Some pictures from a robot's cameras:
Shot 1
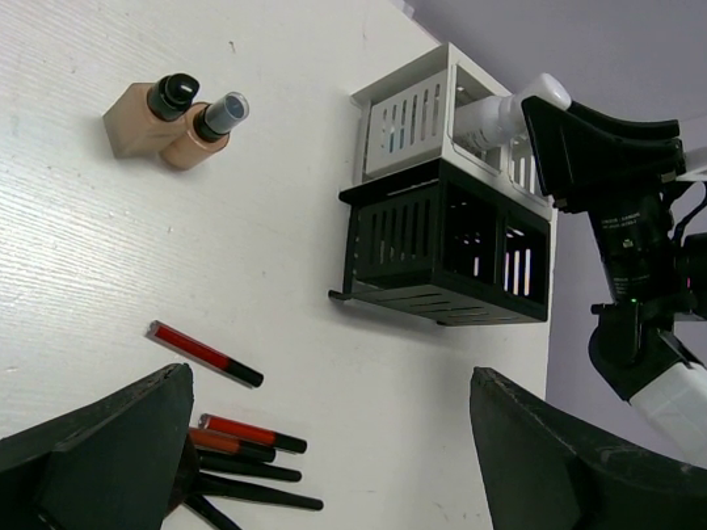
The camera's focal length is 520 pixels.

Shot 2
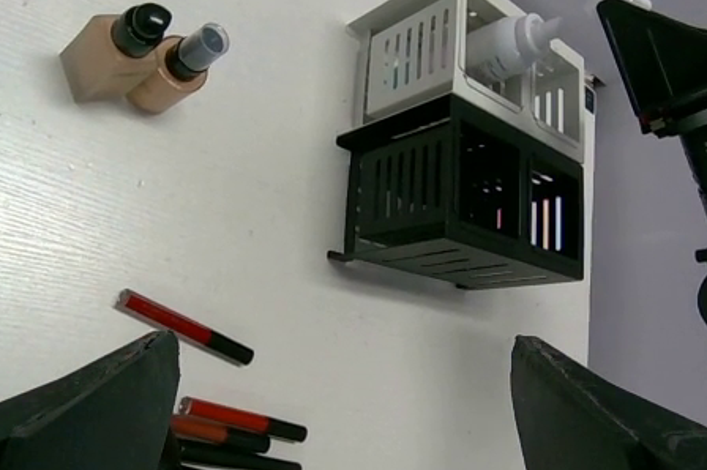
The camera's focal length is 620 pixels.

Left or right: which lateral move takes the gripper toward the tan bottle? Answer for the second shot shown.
left

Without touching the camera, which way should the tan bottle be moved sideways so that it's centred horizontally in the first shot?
right

